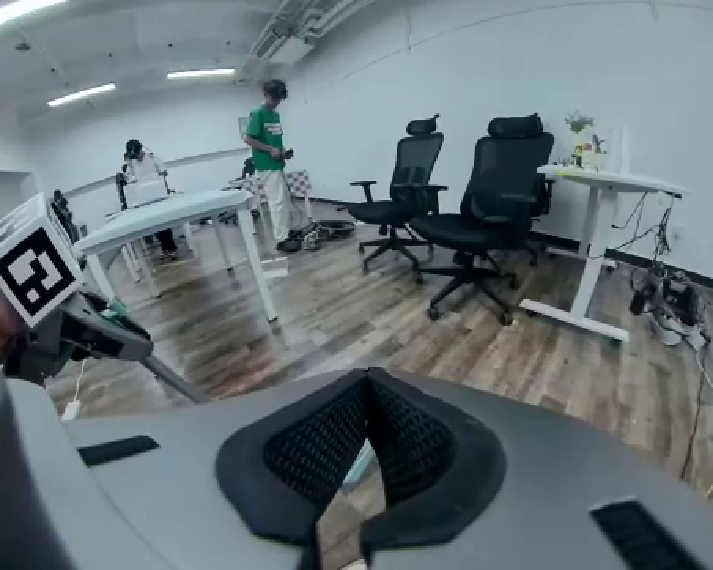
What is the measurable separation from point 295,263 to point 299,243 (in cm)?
41.5

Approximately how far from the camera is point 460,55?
158.6 centimetres

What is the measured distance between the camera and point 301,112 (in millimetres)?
3961

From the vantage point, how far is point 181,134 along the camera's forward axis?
3754 millimetres

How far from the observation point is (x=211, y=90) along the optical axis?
144.81 inches

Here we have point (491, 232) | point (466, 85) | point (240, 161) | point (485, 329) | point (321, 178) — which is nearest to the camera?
point (491, 232)

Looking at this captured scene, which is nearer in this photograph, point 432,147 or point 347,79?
point 432,147

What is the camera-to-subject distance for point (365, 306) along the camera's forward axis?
142.1cm

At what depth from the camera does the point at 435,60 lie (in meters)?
1.789

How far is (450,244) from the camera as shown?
1.048 metres

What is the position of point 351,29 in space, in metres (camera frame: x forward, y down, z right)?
(2.272, -3.638, -0.125)

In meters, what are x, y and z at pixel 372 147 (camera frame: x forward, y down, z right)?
(3.027, -1.953, 0.211)

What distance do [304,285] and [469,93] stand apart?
7.823 ft

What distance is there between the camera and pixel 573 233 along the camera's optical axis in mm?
1596

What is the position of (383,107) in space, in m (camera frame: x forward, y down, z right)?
(2.582, -2.304, 0.333)

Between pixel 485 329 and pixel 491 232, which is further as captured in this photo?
pixel 485 329

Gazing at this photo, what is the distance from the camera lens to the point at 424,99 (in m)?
2.126

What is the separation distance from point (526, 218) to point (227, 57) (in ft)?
18.750

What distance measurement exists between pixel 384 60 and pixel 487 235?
289.9 centimetres

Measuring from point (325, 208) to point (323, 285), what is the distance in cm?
275.7

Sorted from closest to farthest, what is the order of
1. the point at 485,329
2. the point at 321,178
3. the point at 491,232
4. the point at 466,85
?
1. the point at 491,232
2. the point at 485,329
3. the point at 466,85
4. the point at 321,178

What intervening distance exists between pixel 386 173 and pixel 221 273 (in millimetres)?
2424

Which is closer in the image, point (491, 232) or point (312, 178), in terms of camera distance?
point (491, 232)
